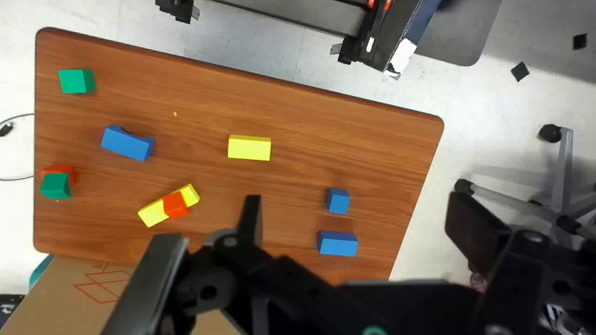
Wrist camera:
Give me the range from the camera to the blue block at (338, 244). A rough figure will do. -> 54 centimeters
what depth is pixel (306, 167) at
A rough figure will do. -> 54 centimeters
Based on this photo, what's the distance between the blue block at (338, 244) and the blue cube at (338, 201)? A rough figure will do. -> 7 centimeters
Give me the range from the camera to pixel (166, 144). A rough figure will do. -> 51 centimeters
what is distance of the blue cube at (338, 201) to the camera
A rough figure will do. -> 52 centimeters
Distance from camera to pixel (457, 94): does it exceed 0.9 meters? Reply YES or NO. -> YES
